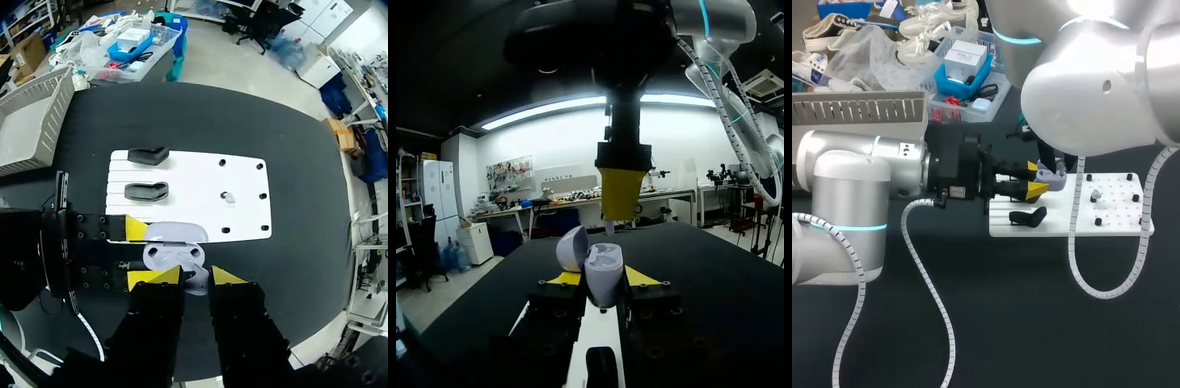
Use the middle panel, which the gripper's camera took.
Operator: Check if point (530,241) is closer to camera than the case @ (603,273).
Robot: No
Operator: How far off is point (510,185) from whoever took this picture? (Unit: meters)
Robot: 3.211 meters
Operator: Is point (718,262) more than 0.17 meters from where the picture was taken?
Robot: Yes
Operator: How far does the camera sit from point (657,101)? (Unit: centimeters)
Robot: 268.3 centimeters
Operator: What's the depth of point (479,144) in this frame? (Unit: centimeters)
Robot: 332.5 centimeters
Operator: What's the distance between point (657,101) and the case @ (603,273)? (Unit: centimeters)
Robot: 338.2 centimeters
